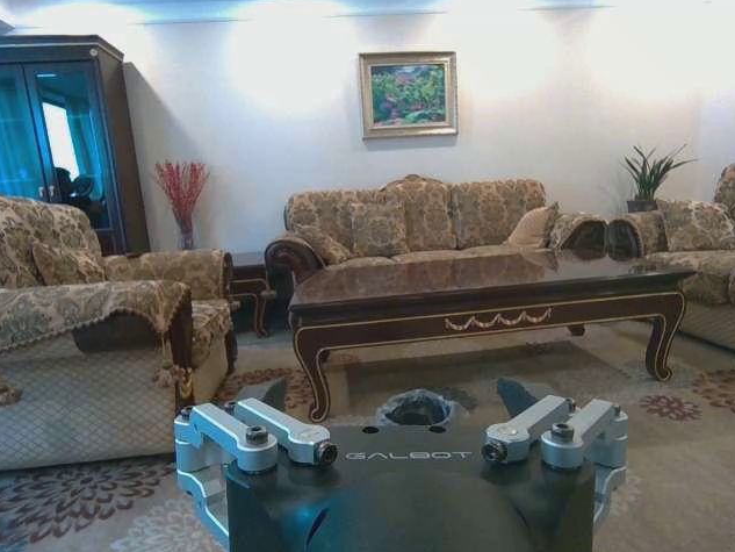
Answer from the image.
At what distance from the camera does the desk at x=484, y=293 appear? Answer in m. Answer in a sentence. I'd say 1.83 m.
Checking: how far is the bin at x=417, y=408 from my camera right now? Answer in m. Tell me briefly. Roughly 1.46 m.
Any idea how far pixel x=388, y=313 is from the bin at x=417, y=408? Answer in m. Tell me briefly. ~0.47 m
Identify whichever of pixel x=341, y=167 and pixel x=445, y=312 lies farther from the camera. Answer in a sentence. That would be pixel x=341, y=167.
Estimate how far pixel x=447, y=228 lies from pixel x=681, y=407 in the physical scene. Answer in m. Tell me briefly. Estimated: 2.11 m.
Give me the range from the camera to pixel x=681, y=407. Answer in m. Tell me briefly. About 1.78 m.
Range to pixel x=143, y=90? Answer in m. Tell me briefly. Roughly 3.53 m from the viewpoint.
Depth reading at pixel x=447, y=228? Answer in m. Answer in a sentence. Its depth is about 3.60 m.
